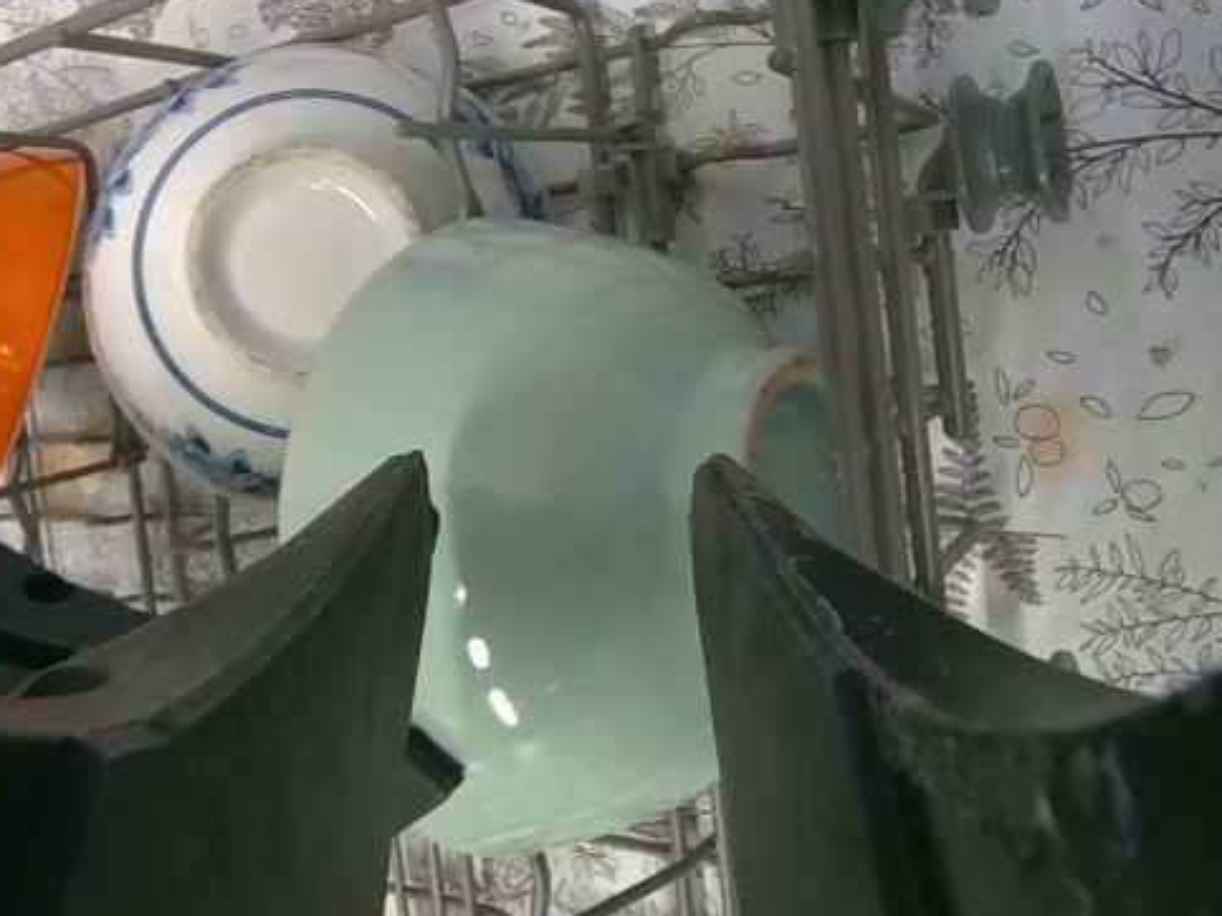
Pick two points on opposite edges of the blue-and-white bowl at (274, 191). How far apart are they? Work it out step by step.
True size ≈ 9.9 cm
Opposite edges: (130, 419), (380, 57)
Size in pixels = √((380 − 130)² + (419 − 57)²) = 440 px
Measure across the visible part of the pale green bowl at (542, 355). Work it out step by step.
True size ≈ 8.3 cm
Opposite edges: (432, 736), (666, 259)
Size in pixels = √((666 − 432)² + (736 − 259)²) = 531 px
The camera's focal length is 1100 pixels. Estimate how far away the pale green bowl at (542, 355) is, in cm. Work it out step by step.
Depth = focal length × true size / size in pixels = 1100 × 8.3 / 531 = 17.2 cm
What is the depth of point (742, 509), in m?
0.12
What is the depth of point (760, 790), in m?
0.10
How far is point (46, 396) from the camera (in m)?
0.42
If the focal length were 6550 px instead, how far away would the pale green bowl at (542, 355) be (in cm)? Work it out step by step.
Depth = focal length × true size / size in pixels = 6550 × 8.3 / 531 = 102.4 cm
